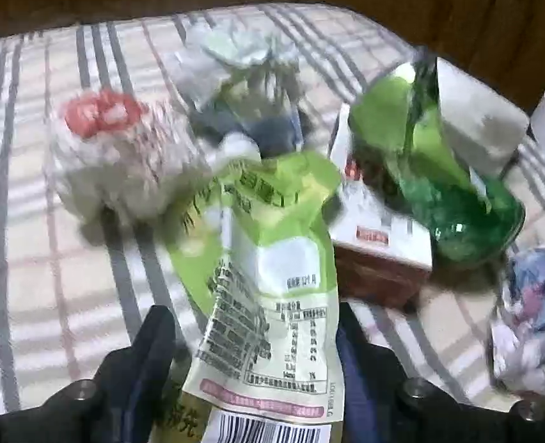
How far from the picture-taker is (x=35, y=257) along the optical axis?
15.8 centimetres

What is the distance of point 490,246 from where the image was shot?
150 mm

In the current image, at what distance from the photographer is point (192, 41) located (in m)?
0.189

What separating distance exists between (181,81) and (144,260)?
9.2 centimetres

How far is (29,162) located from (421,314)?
21.4 cm

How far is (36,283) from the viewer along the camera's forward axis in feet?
0.496

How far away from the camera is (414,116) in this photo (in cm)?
14.0

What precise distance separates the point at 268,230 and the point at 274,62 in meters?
0.086

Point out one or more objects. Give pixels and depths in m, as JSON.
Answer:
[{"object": "small red-and-white carton", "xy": [379, 249], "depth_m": 0.148}, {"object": "light-green snack pouch", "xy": [266, 320], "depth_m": 0.120}]

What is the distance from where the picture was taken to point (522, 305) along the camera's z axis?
5.92 inches

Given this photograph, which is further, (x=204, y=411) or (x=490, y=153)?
(x=490, y=153)

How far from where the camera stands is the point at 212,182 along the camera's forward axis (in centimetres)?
15.6

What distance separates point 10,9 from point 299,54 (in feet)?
3.785

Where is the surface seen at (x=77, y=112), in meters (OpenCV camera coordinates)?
(-0.076, -0.042, 0.141)

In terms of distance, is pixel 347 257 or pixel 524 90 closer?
pixel 347 257

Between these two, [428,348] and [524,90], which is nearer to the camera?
[428,348]

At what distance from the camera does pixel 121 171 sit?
0.145m

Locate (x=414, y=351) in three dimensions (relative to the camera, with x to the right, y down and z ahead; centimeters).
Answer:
(5.9, 5.3, 15.5)
